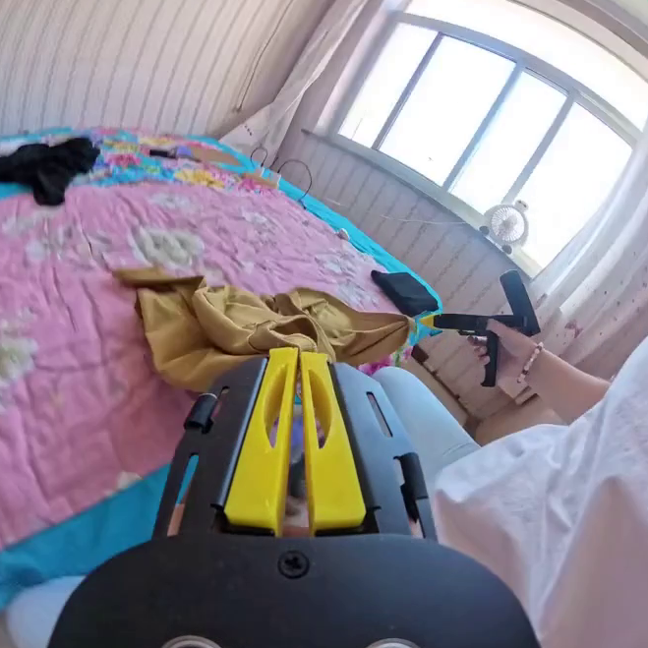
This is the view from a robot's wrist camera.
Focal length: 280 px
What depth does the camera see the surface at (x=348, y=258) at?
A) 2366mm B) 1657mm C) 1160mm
C
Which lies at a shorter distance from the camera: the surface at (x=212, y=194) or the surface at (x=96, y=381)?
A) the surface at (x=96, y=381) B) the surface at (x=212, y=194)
A
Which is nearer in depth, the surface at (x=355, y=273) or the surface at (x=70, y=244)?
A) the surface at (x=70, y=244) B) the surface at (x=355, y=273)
A
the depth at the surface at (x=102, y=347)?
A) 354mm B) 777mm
A
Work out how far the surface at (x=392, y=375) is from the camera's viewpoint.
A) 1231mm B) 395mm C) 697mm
C
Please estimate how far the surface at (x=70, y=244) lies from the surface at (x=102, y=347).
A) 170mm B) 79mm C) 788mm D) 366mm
D
